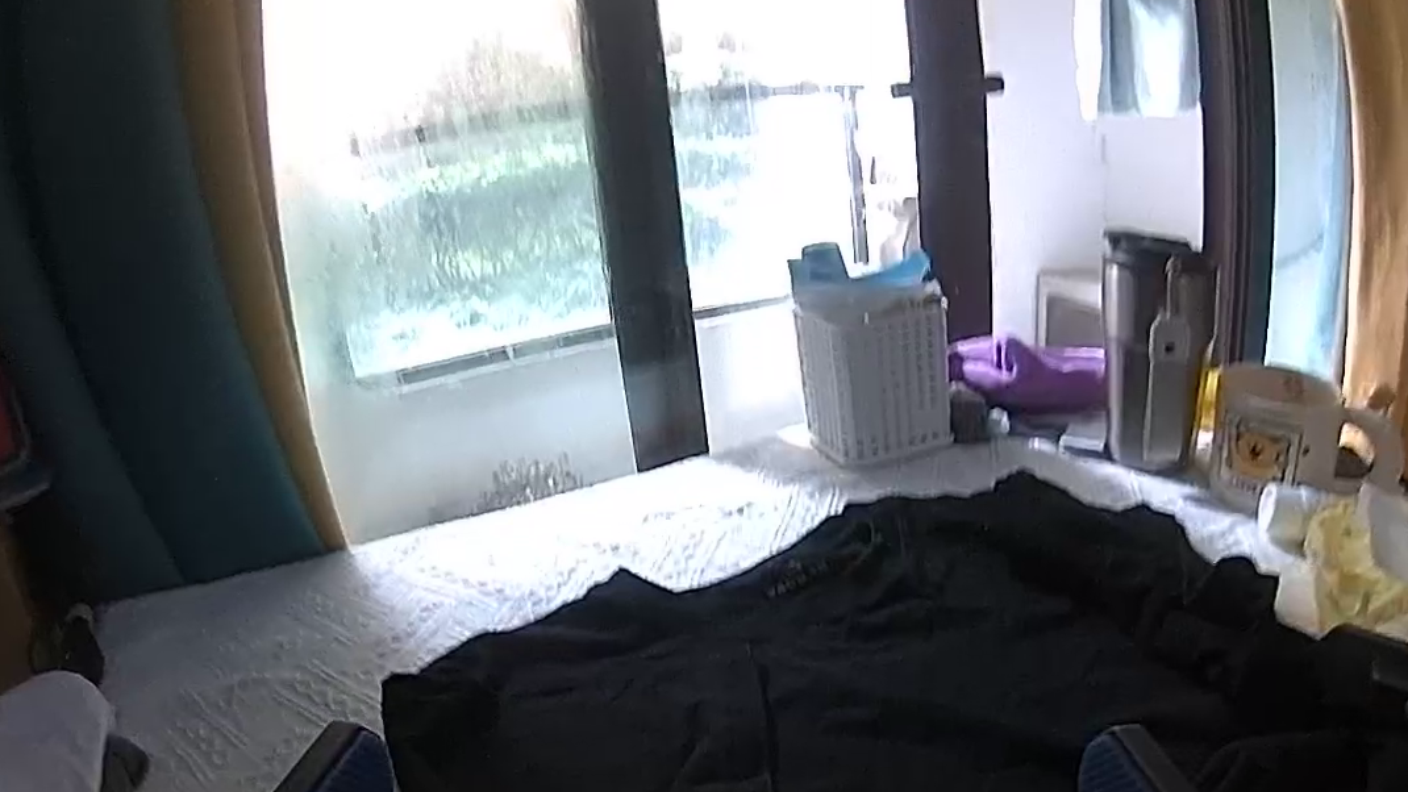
1. How wide is the white basket @ [873, 369], for grasping purposes? Answer in a sentence.
The breadth of the white basket @ [873, 369] is about 115 millimetres.
2. How much distance separates the camera from the white basket @ [873, 369]? Answer in a sentence.
The depth of the white basket @ [873, 369] is 602 millimetres.
